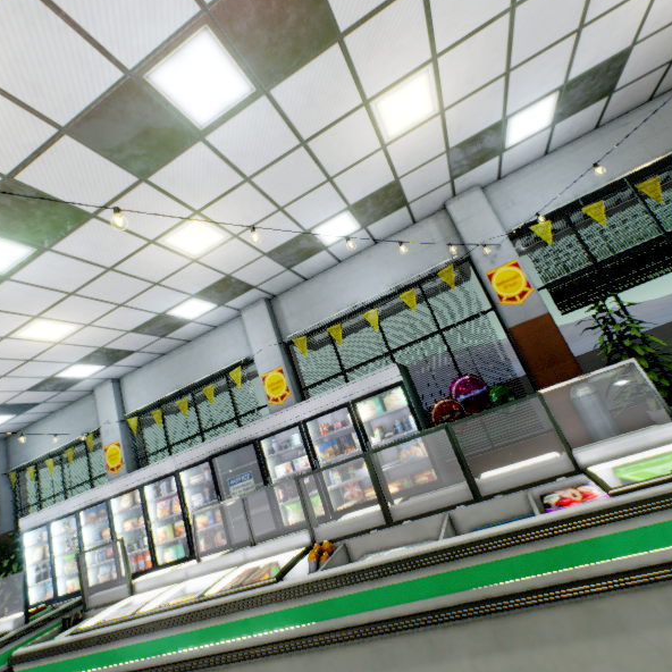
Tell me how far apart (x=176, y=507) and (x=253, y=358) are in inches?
137

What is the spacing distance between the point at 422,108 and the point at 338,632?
5.45 meters

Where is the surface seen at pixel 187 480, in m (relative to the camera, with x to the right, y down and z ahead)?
(-3.12, 3.04, 7.75)

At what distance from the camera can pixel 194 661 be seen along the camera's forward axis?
224cm

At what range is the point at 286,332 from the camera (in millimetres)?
8387

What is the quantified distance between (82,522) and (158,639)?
26.3ft

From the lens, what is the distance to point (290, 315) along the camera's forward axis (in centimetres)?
842

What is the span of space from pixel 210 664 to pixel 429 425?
505cm

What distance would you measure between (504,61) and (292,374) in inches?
253

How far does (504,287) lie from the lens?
6552mm

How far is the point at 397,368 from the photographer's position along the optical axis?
6155 mm

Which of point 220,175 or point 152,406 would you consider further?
point 152,406

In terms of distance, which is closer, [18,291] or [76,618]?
[76,618]

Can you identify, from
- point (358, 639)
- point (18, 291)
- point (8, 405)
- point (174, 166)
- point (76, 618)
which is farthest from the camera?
point (8, 405)

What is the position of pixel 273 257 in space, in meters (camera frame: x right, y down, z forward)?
(-1.20, -1.52, 6.91)

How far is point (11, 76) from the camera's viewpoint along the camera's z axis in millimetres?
2931

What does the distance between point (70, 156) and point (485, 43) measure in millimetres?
4731

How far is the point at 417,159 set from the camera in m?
5.64

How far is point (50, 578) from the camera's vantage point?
8931 mm

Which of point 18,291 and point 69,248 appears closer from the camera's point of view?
point 69,248

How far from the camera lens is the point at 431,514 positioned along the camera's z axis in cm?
237

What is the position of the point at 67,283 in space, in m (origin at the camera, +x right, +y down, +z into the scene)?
(-4.13, -0.82, 5.60)

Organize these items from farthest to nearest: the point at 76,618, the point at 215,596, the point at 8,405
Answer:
the point at 8,405 → the point at 76,618 → the point at 215,596
